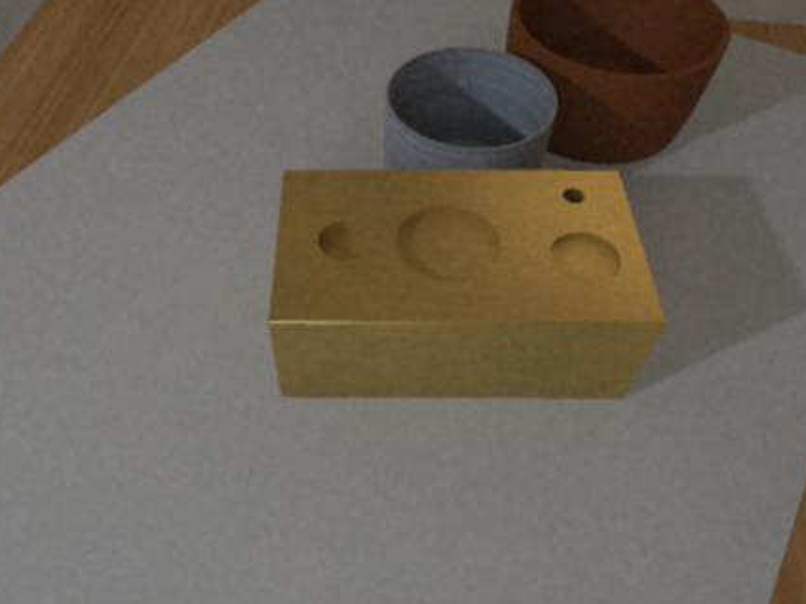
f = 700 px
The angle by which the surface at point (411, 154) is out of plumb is 0°.
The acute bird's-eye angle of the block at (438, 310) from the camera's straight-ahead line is 84°.
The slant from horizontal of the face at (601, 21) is 84°.
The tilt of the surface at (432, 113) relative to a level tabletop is 89°.
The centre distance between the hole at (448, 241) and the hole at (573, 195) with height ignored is 0.057 meters.
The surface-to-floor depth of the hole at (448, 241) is 0.004 meters.
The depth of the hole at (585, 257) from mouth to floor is 0.003 meters.
